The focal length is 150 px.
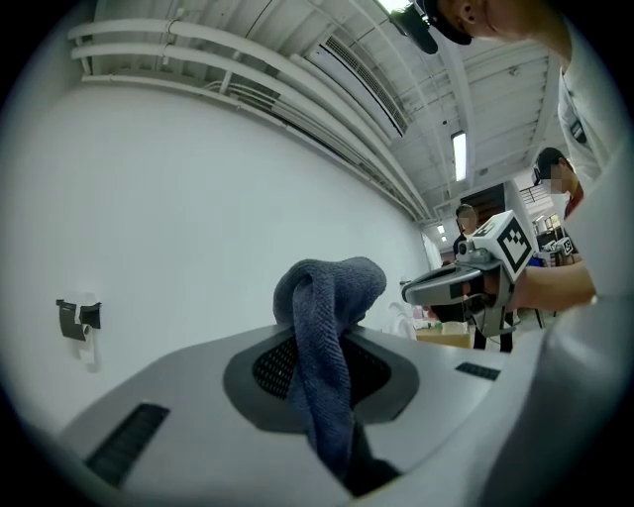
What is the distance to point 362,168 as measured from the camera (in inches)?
74.23

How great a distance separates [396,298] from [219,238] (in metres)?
1.99

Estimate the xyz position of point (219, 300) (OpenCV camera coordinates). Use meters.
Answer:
(-0.433, 0.225, 0.580)

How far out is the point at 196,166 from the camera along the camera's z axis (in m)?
0.62

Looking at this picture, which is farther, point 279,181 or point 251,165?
point 279,181

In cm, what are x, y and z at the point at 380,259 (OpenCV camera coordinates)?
(76.1, 11.7, 169.2)

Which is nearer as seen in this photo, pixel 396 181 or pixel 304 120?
pixel 304 120

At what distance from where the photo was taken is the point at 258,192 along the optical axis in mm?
849

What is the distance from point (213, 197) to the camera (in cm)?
66.2

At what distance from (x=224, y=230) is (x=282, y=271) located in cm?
38.2

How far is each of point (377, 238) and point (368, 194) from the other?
25.69 inches

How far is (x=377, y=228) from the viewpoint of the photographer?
6.138 feet

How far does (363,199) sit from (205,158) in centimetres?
167.4

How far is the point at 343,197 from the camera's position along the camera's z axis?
148.8 cm

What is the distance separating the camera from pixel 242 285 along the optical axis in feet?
2.19

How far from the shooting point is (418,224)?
3.99 metres

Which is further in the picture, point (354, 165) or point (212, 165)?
point (354, 165)

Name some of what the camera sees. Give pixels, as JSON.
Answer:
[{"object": "cloth", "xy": [327, 297]}]
